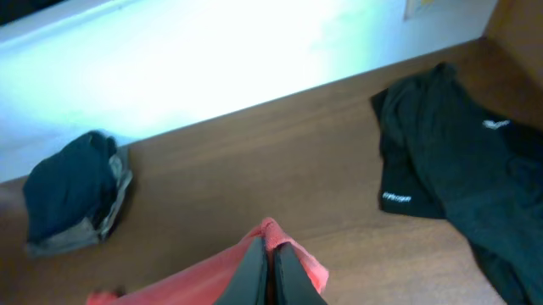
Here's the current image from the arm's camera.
> Camera distance of pixel (181,252)? Tell me briefly.
62.9 cm or so.
> Camera distance of pixel (32,245)? Tell me briefly.
70.3 cm or so.
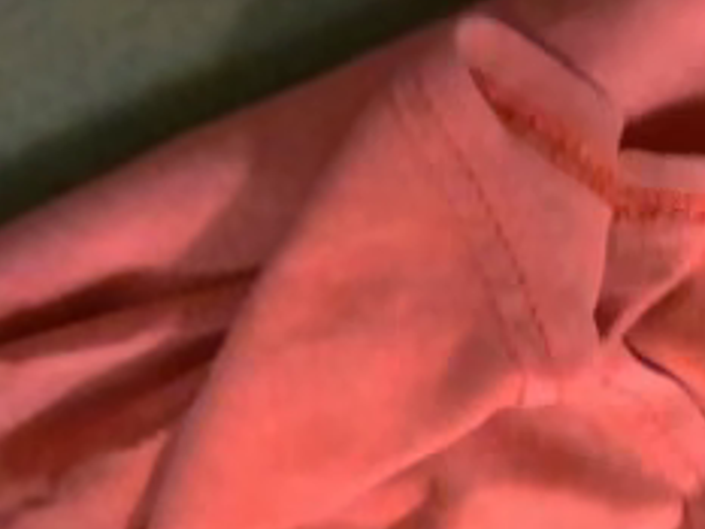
> Camera distance of pixel (276,340)? Tell me briefly.
17.5 cm or so.
> Camera distance of pixel (298,491)? Tell me briefly.
19.2 cm or so.
